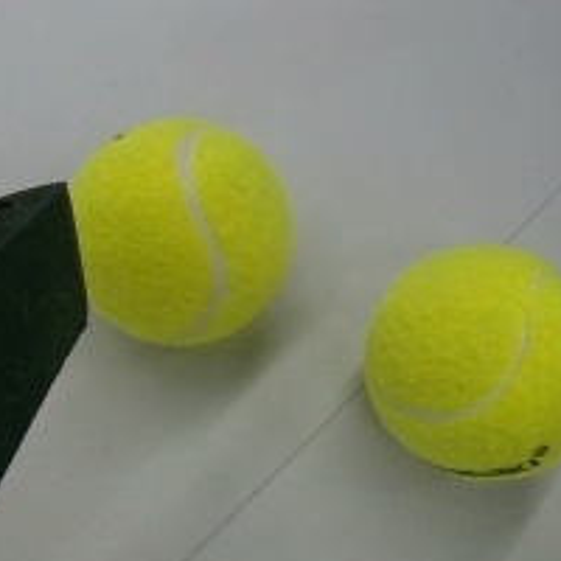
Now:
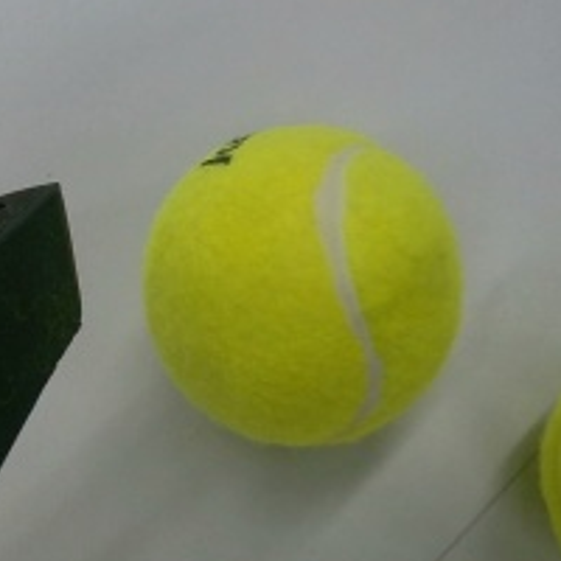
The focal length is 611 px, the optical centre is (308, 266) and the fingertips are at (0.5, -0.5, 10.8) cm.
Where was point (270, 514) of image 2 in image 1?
[163, 412]
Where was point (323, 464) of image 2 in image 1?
[205, 373]
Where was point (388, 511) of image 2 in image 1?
[258, 415]
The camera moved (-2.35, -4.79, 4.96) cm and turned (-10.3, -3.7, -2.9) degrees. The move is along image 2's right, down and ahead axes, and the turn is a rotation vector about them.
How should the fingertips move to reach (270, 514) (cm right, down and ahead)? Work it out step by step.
In image 1: (163, 412)
Lens distortion: small
With the camera's turn undone = (163, 412) rotated by (10.3, 3.7, 2.9) degrees = (203, 292)
Parallax in y = 292 - 514 = -222 px
Pixels from centre = 292 - 266 = 26 px
Depth = (focal length * move down - pixels from centre * move ahead) / parallax = (611 * (-4.79) - 26 * 4.96) / (-222) = (-2926.69 - 128.96) / (-222) = -3055.65 / (-222) = 13.8 cm
Right of the camera = (x - centre x) * depth / focal length = (270 - 308) * 13.8 / 611 = -0.9 cm
Down from the camera = (y - centre y) * depth / focal length = (514 - 266) * 13.8 / 611 = 5.6 cm
From the fingertips = (right, down, depth) - fingertips = (-0.9, 5.6, 13.8) - (0.5, -0.5, 10.8) = (-1.4, 6.1, 3.0) cm
Would closing now pinch that exact spot? no
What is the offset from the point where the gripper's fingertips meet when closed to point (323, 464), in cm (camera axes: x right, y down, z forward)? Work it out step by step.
In image 1: (205, 373)
Lens distortion: small
With the camera's turn undone = (205, 373) rotated by (10.3, 3.7, 2.9) degrees = (244, 257)
Parallax in y = 257 - 464 = -207 px
Pixels from centre = 257 - 266 = -9 px
Depth = (focal length * move down - pixels from centre * move ahead) / parallax = (611 * (-4.79) - (-9) * 4.96) / (-207) = (-2926.69 - (-44.64)) / (-207) = -2882.05 / (-207) = 13.9 cm
Right of the camera = (x - centre x) * depth / focal length = (323 - 308) * 13.9 / 611 = 0.3 cm
Down from the camera = (y - centre y) * depth / focal length = (464 - 266) * 13.9 / 611 = 4.5 cm
From the fingertips = (right, down, depth) - fingertips = (0.3, 4.5, 13.9) - (0.5, -0.5, 10.8) = (-0.2, 5.0, 3.1) cm
Would closing now pinch that exact spot? no
